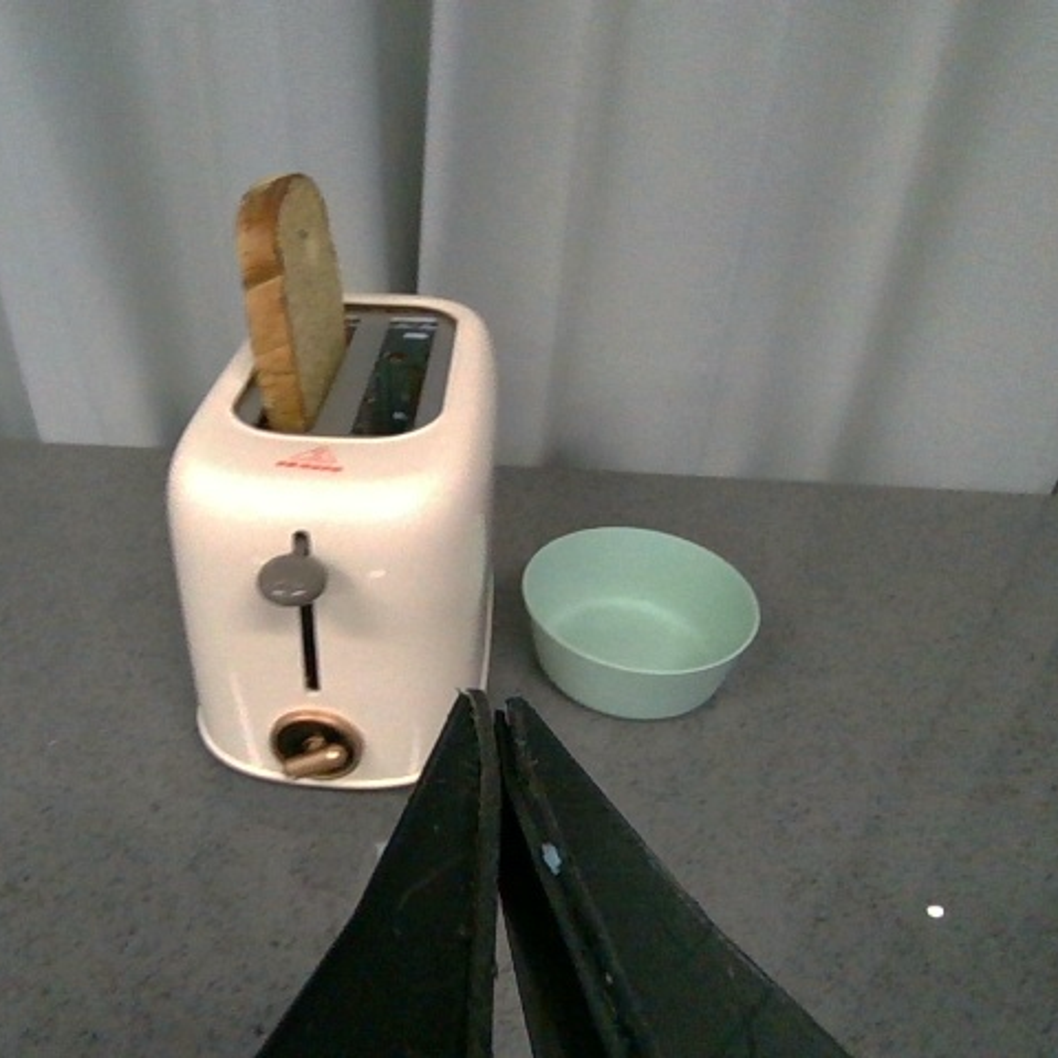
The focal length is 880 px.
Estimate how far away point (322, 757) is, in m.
0.357
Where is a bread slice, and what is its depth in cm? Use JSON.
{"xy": [292, 300], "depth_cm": 35.4}
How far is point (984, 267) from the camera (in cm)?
55.2
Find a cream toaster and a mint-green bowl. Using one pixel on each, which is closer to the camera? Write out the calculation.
Cream toaster: pixel (331, 554), depth ~ 31.2 cm
Mint-green bowl: pixel (640, 620), depth ~ 50.6 cm
Depths: 31.2 < 50.6
Closer to the camera: cream toaster
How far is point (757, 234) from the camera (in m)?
0.551
